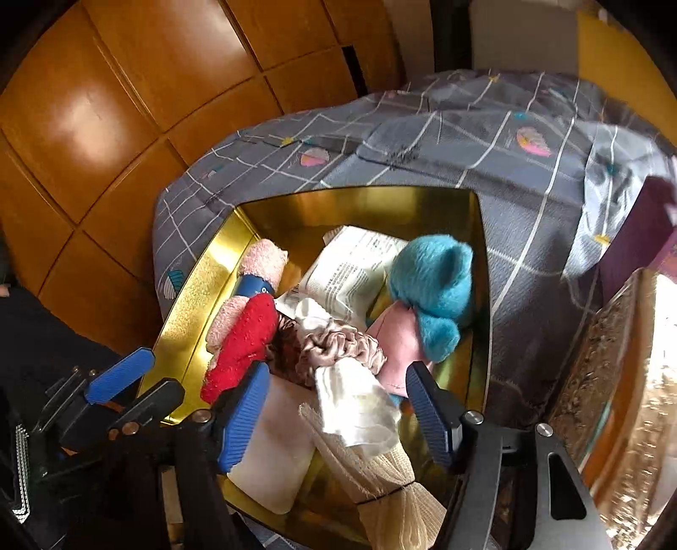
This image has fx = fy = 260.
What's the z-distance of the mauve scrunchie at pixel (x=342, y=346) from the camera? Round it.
Looks like 0.13 m.
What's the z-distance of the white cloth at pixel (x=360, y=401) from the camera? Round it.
Looks like 0.11 m.
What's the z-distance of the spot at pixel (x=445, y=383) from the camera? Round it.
Looks like 0.17 m.
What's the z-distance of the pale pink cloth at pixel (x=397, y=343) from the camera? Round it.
Looks like 0.15 m.
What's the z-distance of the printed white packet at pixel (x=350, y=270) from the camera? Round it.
Looks like 0.20 m.
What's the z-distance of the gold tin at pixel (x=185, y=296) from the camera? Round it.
Looks like 0.25 m.
